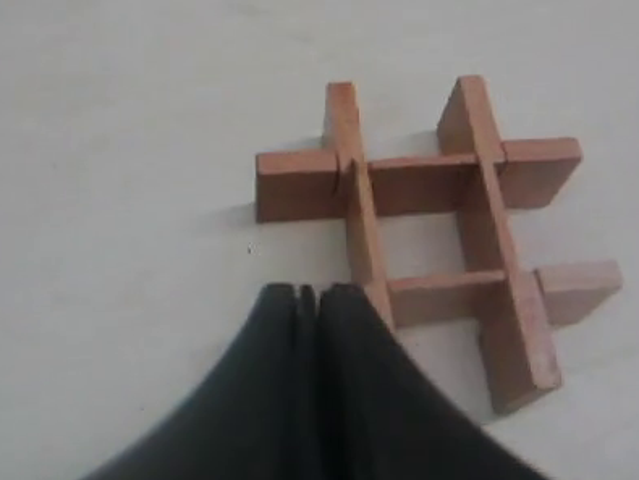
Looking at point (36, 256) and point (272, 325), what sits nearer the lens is point (272, 325).
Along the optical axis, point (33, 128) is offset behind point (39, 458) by 3 centimetres.
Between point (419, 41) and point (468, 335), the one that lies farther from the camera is point (419, 41).
